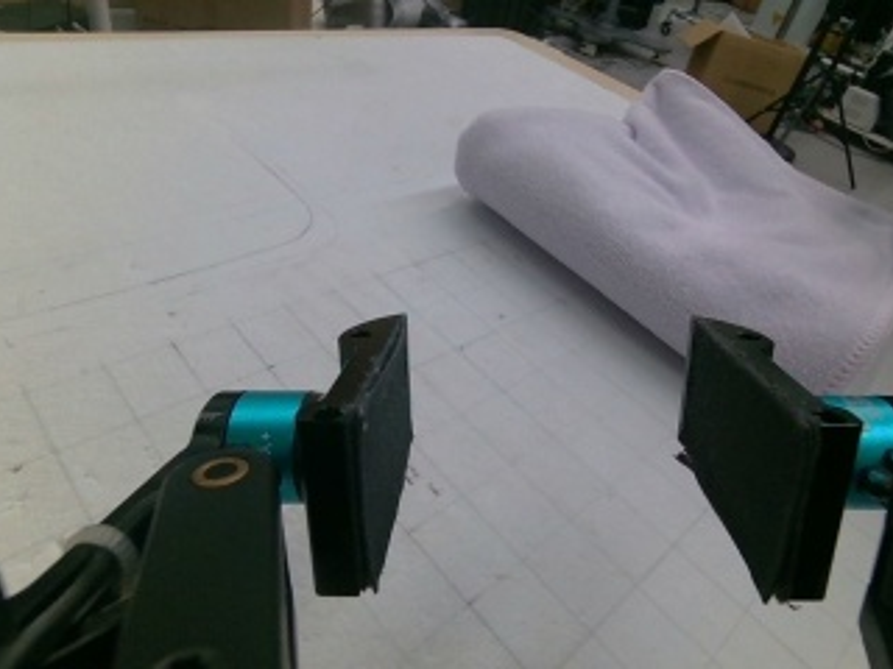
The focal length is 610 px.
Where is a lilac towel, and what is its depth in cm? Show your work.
Pixel: (659, 199)
Edges: (523, 109), (884, 342)
Apparent size = √((884 - 523)² + (342 - 109)²) = 430 px
True size ≈ 17.4 cm
Depth = focal length · true size / apparent size = 610 · 17.4 / 430 = 24.7 cm
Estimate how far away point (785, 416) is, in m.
0.074
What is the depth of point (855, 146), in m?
2.780
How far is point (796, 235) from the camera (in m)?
0.259
